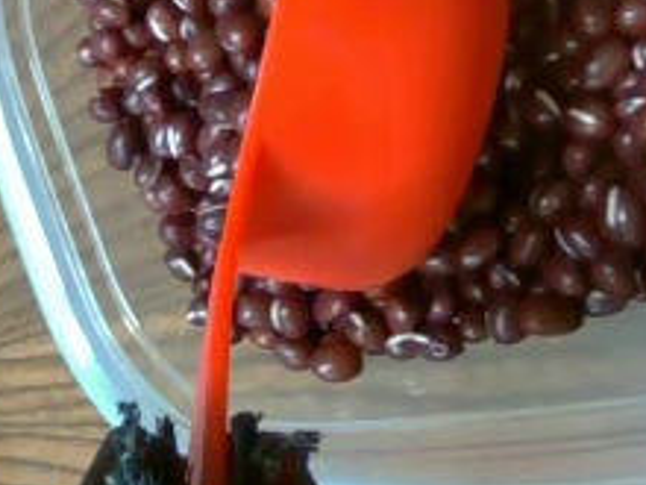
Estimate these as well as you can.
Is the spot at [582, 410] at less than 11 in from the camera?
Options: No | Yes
Yes
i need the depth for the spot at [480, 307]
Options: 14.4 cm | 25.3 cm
14.4 cm
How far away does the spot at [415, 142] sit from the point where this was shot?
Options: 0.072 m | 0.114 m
0.114 m
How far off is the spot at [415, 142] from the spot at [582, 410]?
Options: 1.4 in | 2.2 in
1.4 in
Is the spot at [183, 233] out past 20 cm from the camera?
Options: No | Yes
No
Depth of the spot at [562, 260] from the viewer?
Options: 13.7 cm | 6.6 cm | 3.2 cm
13.7 cm
